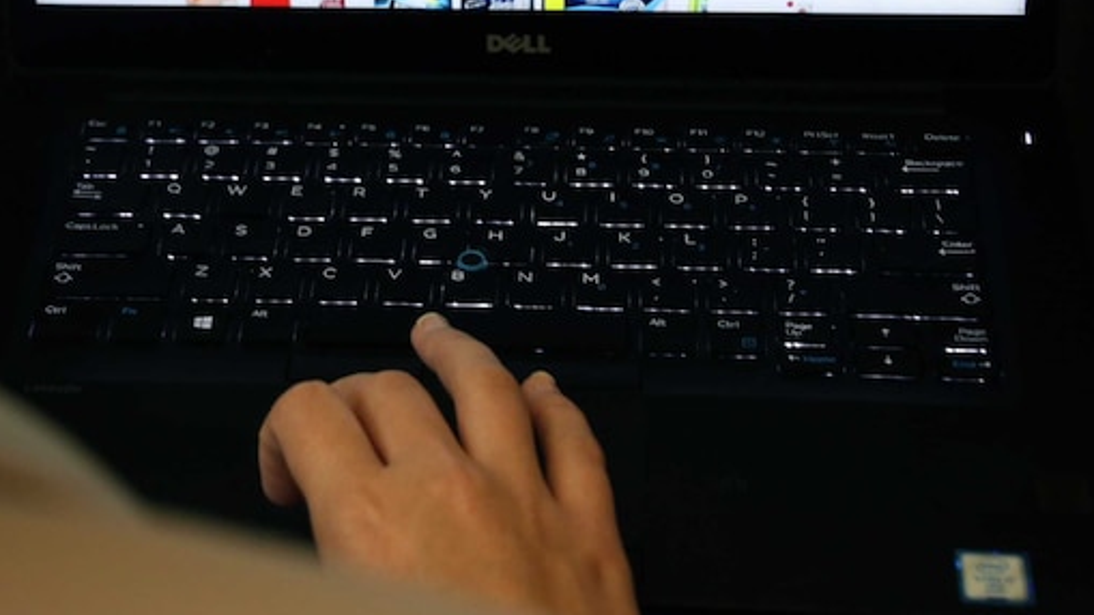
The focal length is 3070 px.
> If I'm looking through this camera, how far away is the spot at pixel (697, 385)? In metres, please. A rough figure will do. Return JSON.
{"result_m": 0.85}
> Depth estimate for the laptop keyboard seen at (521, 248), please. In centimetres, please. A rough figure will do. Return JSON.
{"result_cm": 89}
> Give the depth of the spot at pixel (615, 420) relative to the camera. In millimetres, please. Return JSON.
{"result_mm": 840}
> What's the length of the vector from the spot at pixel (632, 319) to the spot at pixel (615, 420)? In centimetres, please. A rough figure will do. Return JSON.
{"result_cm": 4}
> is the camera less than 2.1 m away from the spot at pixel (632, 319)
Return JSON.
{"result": true}
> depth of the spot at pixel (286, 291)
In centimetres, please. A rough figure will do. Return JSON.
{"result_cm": 88}
